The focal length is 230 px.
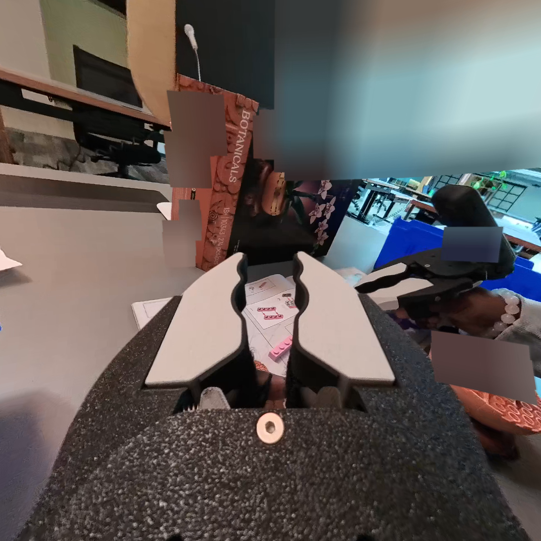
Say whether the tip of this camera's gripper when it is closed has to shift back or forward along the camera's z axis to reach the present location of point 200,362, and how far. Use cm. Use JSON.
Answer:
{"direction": "back", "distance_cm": 7.6}

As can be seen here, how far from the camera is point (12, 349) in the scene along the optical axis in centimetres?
14.8

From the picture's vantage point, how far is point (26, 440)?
11.5 centimetres

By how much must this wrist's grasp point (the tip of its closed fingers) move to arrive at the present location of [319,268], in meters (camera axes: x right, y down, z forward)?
(0.024, 0.008, -0.035)

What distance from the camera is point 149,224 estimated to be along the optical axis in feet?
1.164

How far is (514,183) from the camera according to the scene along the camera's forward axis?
4.859 metres

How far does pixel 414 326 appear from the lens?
0.313 meters

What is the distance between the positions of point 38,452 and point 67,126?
4.627 m

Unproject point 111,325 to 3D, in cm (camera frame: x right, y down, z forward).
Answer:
(-12.9, 4.5, 18.4)

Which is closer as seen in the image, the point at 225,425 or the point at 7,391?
the point at 225,425

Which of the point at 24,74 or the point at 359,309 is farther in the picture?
the point at 24,74

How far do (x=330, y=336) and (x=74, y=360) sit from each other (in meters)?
0.176

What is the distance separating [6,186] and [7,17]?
4.291m

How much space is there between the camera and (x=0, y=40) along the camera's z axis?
2.556 m

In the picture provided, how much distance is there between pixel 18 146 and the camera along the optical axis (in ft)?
7.746

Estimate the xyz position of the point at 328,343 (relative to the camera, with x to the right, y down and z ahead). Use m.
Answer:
(0.019, 0.024, 0.073)

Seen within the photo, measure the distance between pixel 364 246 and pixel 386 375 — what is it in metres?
0.587

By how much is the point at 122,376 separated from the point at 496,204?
275.10 inches

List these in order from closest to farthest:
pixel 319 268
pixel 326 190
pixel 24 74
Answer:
1. pixel 319 268
2. pixel 326 190
3. pixel 24 74

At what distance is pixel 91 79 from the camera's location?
1.766 m

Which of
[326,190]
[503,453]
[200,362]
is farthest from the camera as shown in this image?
[326,190]

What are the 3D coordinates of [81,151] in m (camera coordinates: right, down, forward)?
(-1.304, -0.825, 1.569)

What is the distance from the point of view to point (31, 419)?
0.401 feet

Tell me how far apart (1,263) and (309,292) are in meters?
0.267

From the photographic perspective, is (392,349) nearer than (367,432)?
No

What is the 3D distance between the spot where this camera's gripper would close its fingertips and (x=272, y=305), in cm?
13.1

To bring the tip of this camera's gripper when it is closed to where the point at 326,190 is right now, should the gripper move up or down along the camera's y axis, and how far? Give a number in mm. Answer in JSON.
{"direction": "up", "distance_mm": 113}
